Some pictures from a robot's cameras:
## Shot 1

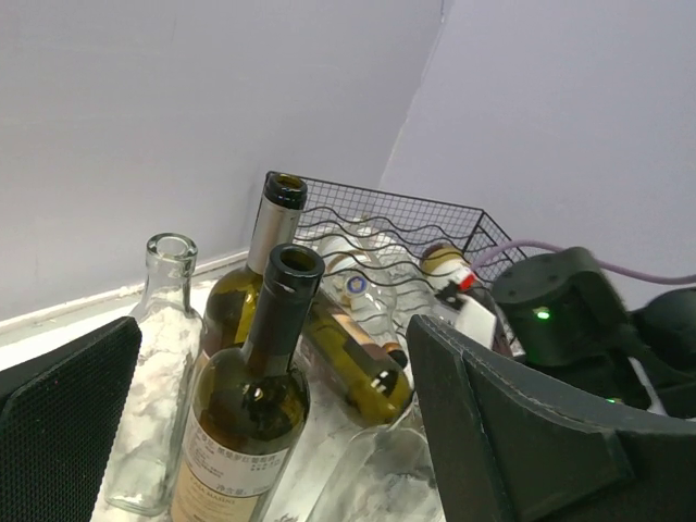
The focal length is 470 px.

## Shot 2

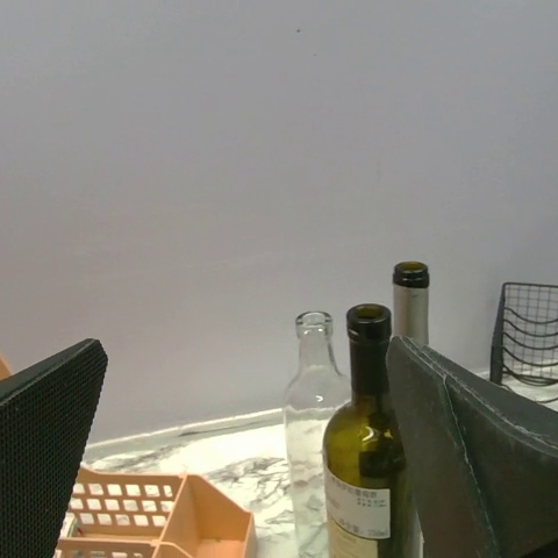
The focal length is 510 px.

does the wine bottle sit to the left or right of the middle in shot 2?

Right.

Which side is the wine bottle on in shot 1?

Left.

